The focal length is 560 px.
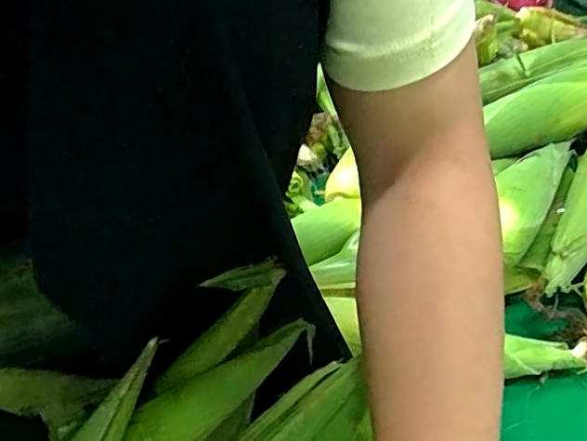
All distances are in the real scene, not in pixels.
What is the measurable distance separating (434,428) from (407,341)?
0.126ft

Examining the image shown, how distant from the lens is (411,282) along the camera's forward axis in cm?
25.6

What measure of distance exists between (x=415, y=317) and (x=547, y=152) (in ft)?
1.37

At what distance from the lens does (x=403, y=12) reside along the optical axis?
0.22 metres

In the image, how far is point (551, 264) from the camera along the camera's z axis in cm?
52.5

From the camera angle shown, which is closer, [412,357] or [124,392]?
[412,357]

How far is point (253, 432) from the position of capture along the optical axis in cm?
31.8

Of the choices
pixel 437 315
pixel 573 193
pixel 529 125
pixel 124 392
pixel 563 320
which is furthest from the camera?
pixel 529 125

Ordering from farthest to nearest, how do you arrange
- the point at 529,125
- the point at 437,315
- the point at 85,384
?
the point at 529,125, the point at 85,384, the point at 437,315

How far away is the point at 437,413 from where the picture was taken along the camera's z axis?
0.764ft

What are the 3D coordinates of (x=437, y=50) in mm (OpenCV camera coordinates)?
(61, -71, 232)

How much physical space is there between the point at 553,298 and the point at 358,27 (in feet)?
1.28

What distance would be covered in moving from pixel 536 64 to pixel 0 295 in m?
0.62

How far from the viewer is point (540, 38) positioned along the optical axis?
0.71 metres

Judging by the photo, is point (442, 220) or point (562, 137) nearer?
point (442, 220)

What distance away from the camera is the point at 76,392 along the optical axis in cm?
45.6

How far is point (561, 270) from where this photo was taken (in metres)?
0.52

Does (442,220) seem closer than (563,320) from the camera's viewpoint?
Yes

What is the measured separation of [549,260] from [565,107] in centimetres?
21.5

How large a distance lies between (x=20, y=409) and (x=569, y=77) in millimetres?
673

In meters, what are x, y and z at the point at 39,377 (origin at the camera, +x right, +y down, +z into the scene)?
(-0.208, 0.128, 0.466)

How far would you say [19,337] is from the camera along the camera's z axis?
48.5 centimetres

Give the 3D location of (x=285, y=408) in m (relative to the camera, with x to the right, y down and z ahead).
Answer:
(-0.004, 0.108, 0.319)
